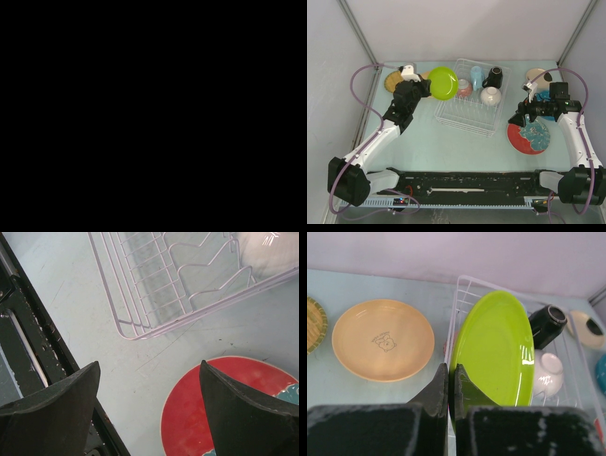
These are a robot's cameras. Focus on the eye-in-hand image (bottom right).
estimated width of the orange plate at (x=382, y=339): 8 inches
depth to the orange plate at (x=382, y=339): 17 inches
